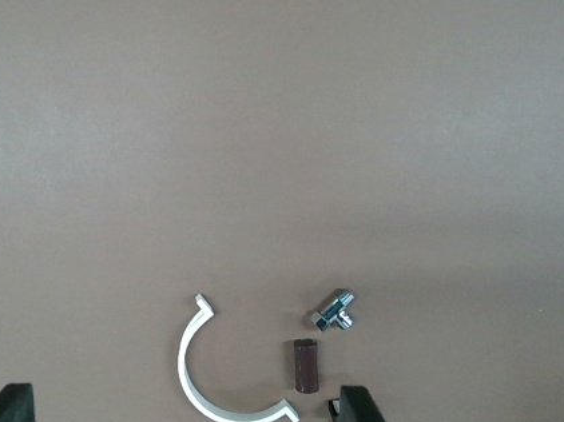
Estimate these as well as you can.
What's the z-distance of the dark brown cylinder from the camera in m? 0.641 m
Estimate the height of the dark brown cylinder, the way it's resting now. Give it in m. 0.022 m
